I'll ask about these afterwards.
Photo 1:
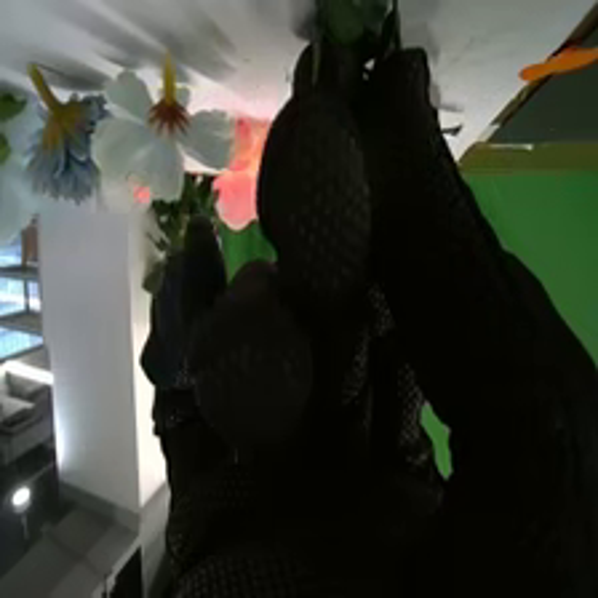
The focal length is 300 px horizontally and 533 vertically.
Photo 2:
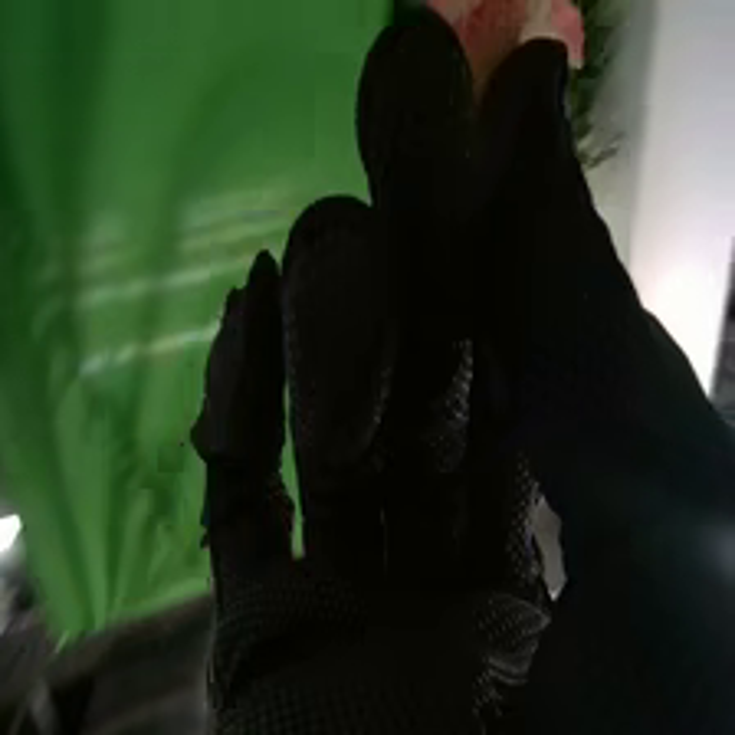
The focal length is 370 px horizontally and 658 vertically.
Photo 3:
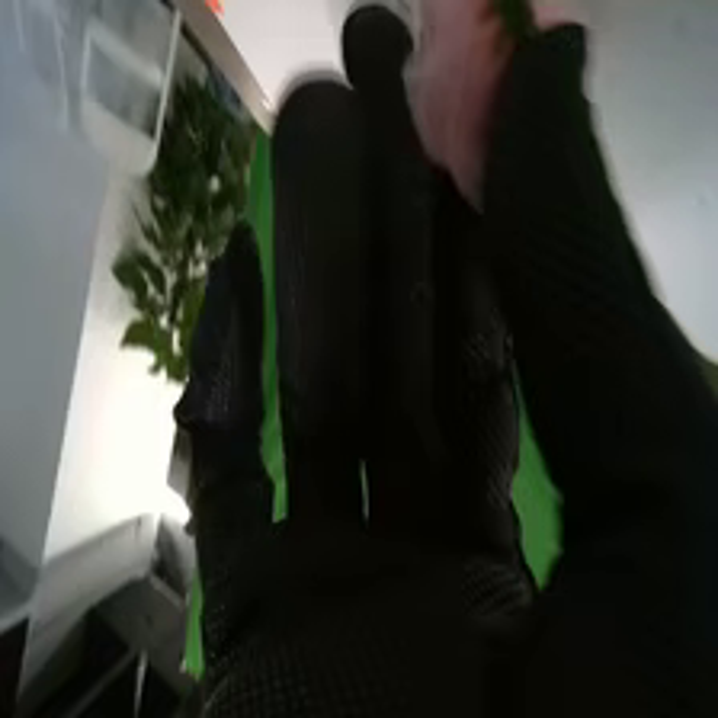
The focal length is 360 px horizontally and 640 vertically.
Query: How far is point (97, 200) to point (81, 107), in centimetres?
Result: 31 centimetres
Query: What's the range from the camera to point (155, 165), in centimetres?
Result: 241 centimetres
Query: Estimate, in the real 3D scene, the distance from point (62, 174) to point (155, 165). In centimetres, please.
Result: 53 centimetres
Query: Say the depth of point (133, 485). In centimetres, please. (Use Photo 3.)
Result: 290 centimetres
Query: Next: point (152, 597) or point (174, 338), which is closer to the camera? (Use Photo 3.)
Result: Point (174, 338)
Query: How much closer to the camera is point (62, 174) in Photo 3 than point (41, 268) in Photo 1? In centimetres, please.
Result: 53 centimetres
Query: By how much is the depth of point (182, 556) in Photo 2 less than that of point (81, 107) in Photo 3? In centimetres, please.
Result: 79 centimetres
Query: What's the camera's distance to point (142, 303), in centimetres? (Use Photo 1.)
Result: 271 centimetres
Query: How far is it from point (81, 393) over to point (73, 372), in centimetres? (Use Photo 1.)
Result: 14 centimetres
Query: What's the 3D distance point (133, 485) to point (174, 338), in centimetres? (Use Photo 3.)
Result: 95 centimetres
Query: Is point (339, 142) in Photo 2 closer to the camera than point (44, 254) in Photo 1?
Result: Yes
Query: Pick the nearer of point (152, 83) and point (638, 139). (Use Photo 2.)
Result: Point (152, 83)
